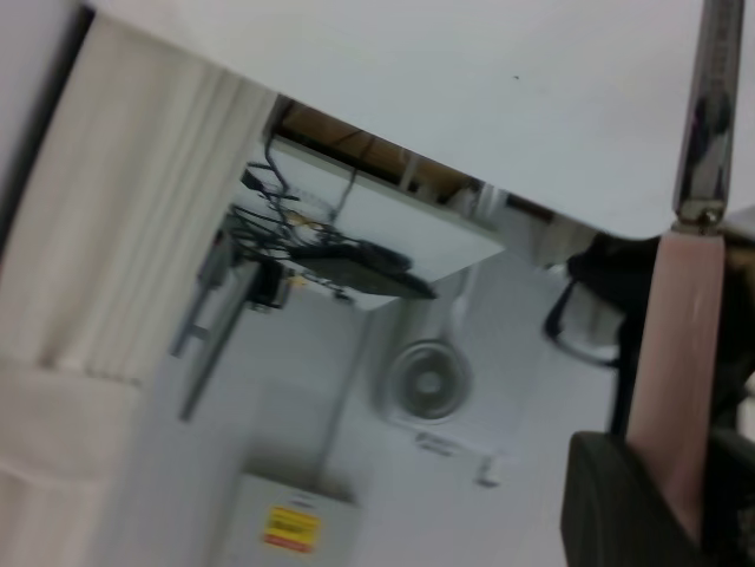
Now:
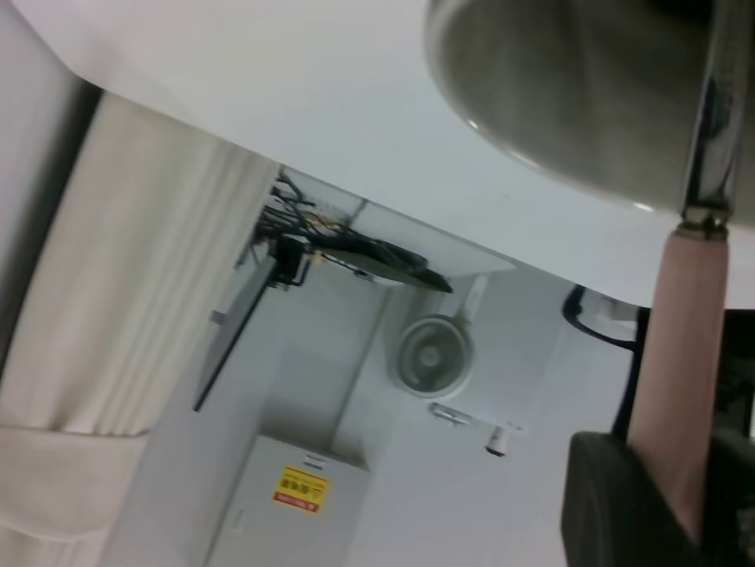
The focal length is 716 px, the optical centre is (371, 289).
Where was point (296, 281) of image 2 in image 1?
[276, 304]
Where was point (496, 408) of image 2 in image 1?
[484, 433]
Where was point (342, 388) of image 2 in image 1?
[327, 422]
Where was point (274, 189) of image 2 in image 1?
[256, 180]
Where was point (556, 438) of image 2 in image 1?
[545, 463]
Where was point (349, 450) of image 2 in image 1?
[338, 487]
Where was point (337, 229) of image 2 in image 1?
[320, 231]
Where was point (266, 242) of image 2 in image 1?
[243, 265]
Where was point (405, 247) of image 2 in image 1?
[389, 242]
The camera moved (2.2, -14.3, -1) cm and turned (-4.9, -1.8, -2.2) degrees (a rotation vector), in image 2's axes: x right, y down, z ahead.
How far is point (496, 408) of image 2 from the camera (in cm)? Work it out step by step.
Match in image 1: (484, 433)
Lens distortion: small
Corrected for the turn = (484, 433) rotated by (4.9, 1.8, 2.2) degrees = (501, 375)
Parallax in y = 375 - 408 = -33 px
Pixels from centre = 375 - 289 = 86 px
Depth = (focal length · move down - pixels from centre · move ahead) / parallax = (716 · (-14.3) - 86 · (-1)) / (-33) = (-10238.8 - (-86)) / (-33) = -10152.8 / (-33) = 307.7 cm
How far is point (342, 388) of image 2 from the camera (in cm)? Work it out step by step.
Match in image 1: (327, 422)
Lens distortion: small
Corrected for the turn = (327, 422) rotated by (4.9, 1.8, 2.2) degrees = (346, 358)
Parallax in y = 358 - 388 = -30 px
Pixels from centre = 358 - 289 = 69 px
Depth = (focal length · move down - pixels from centre · move ahead) / parallax = (716 · (-14.3) - 69 · (-1)) / (-30) = (-10238.8 - (-69)) / (-30) = -10169.8 / (-30) = 339.0 cm
